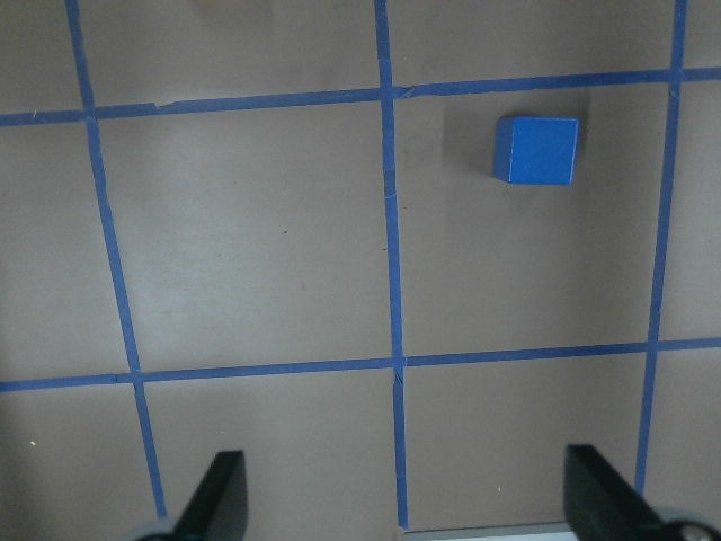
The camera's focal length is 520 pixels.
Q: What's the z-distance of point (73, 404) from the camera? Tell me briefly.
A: The depth is 49.9 cm.
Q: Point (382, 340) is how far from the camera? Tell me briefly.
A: 48.6 cm.
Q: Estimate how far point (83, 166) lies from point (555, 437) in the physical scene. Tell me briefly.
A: Around 50.2 cm.
